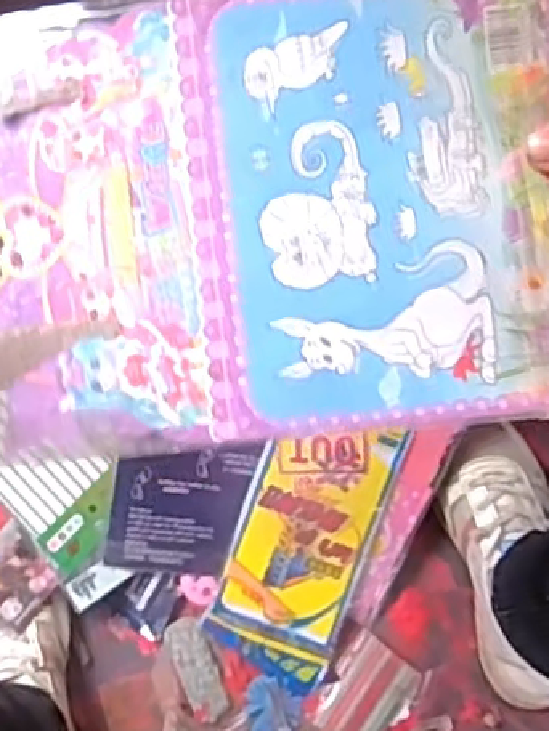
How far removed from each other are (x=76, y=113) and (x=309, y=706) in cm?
58.0

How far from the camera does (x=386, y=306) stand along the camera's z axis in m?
0.34

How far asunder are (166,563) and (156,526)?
3.1cm

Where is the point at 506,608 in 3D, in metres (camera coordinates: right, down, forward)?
(0.167, 0.174, 0.707)

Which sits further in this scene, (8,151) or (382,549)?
(382,549)

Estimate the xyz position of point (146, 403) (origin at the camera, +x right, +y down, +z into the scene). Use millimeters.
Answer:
(-49, 14, 347)

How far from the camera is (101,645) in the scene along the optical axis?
0.77 meters

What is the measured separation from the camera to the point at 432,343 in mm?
349

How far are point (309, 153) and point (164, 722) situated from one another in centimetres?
55.9

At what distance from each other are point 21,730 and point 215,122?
455mm

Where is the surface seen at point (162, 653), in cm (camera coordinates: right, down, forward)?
(-9.1, 22.9, 76.0)

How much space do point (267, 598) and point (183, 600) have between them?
68 millimetres

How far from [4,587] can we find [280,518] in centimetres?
22.3

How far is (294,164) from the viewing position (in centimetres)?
33.4

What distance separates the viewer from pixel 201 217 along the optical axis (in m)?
0.34

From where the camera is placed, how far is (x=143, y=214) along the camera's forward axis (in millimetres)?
336

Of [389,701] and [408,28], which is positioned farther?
[389,701]

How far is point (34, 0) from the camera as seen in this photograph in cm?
72.5

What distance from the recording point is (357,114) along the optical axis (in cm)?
33.2

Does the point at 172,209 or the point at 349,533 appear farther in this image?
the point at 349,533

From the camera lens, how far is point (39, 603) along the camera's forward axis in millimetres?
715
